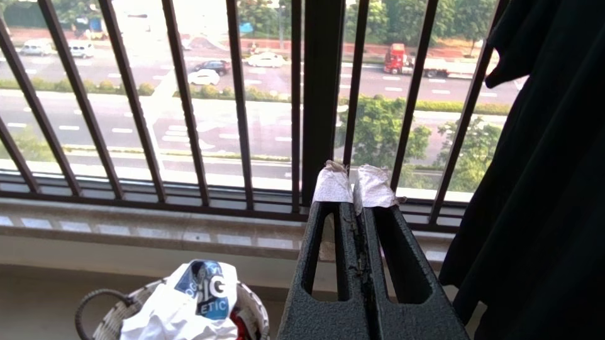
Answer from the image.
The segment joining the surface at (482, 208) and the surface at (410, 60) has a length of 15.5 inches.
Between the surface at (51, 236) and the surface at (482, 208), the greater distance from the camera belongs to the surface at (51, 236).
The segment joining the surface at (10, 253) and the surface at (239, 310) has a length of 33.8 inches.
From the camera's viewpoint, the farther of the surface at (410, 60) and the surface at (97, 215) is the surface at (97, 215).
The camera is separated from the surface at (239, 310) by 33.7 inches.
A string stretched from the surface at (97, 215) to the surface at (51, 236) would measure 5.3 inches.
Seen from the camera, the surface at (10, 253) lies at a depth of 49.2 inches.
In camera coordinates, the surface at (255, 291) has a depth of 50.0 inches.
